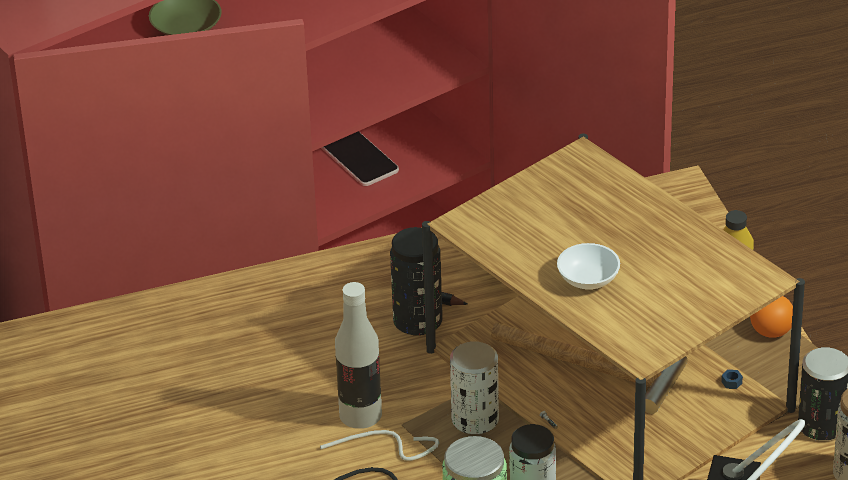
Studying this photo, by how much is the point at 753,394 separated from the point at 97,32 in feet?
4.190

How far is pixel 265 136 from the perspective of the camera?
453.7 centimetres

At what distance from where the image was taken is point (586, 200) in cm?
414.4

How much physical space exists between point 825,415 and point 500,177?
47.50 inches

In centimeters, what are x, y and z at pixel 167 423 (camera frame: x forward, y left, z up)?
(416.4, 36.0, -25.7)

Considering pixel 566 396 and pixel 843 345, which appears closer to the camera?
pixel 566 396

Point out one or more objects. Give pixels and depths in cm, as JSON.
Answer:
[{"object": "bowl", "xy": [588, 265], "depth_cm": 403.0}]

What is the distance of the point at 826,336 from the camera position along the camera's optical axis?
538.9 centimetres

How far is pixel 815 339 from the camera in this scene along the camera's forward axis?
211.96 inches

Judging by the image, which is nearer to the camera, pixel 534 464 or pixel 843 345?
pixel 534 464

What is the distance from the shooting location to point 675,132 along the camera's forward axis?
19.242 feet

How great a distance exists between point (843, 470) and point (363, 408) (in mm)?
665

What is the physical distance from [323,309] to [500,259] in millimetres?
392

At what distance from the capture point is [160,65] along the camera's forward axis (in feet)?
14.499

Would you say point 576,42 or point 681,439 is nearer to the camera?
point 681,439

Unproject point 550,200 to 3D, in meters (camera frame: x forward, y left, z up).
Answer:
(4.147, -0.177, 0.055)

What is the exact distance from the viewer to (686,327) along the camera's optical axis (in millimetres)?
3934

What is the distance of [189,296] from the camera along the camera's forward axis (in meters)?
4.373
